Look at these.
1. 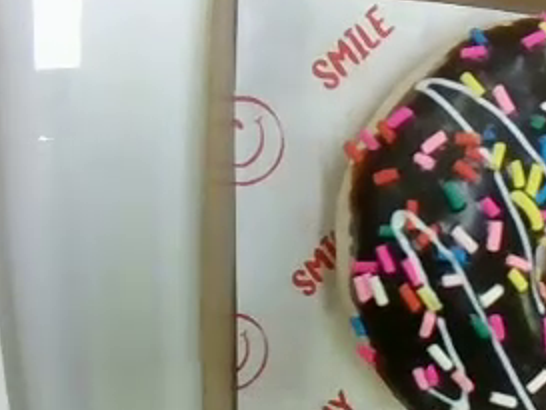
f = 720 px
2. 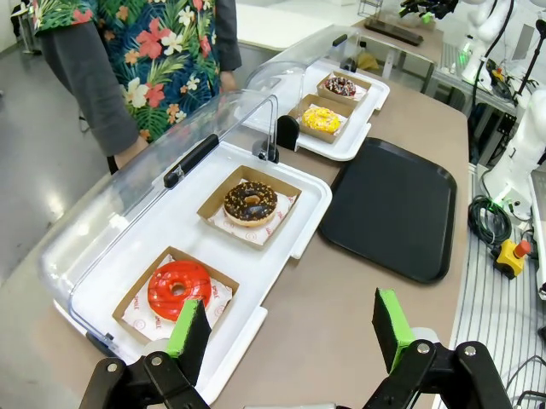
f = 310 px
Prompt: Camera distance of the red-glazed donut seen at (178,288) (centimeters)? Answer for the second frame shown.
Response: around 41.9 centimeters

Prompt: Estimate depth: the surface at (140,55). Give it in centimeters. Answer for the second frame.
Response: around 51.4 centimeters

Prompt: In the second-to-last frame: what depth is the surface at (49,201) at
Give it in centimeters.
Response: around 13.7 centimeters

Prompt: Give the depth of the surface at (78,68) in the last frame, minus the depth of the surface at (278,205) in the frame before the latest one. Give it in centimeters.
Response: 26.6 centimeters

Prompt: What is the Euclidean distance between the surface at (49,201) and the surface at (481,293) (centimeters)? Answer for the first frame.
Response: around 8.3 centimeters

